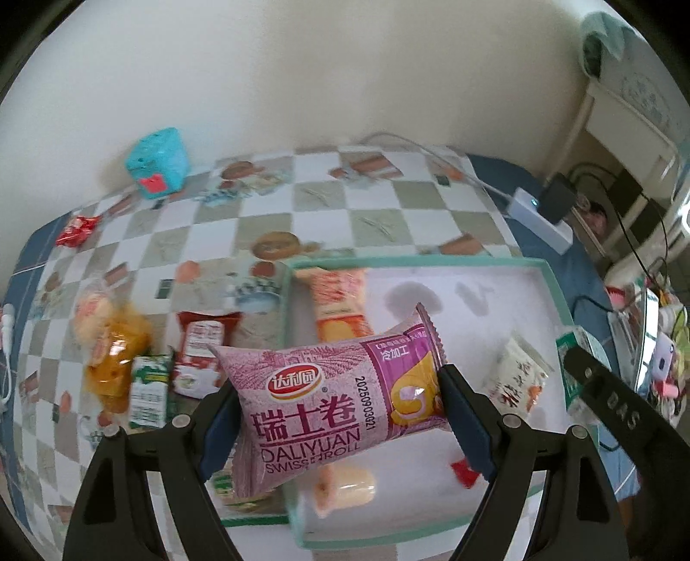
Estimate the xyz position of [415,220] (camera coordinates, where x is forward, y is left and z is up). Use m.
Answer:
(0.301, -0.086, 0.091)

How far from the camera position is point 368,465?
172mm

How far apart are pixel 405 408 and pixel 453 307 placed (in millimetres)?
178

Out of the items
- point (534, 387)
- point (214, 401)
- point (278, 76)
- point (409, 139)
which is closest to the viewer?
point (214, 401)

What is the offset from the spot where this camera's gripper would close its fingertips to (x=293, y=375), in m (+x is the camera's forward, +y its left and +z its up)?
(-0.044, 0.017, 0.008)

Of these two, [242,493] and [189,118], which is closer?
[242,493]

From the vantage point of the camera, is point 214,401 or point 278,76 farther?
point 278,76

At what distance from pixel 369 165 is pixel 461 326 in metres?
0.258

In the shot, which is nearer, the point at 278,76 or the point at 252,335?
the point at 252,335

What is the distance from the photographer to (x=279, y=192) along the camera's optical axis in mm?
318

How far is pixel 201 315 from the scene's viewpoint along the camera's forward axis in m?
0.203

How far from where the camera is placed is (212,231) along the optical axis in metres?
0.283

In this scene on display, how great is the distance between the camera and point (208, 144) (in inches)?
13.15

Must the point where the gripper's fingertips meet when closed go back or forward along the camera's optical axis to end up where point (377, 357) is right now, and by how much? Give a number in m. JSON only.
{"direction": "back", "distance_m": 0.036}

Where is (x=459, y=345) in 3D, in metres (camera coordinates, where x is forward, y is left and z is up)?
(0.224, -0.106, -0.045)

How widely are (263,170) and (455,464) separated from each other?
0.417 metres

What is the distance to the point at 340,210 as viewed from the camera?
0.303 meters

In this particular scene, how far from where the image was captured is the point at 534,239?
30.6cm

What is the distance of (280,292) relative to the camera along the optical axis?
0.808 ft

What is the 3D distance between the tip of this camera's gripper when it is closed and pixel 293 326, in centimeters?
10.3

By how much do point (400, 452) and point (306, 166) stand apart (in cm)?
36.3

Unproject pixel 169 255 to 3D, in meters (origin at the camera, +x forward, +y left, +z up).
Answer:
(0.264, 0.209, 0.049)

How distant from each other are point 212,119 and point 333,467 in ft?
1.488

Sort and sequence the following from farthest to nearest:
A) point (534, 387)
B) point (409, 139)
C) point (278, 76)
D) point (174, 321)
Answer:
1. point (409, 139)
2. point (278, 76)
3. point (174, 321)
4. point (534, 387)

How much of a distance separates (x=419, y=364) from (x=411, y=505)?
5.95 inches

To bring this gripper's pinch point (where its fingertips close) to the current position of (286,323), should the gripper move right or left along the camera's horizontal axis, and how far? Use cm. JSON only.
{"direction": "left", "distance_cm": 4.6}

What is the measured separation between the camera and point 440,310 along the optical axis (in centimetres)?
24.1
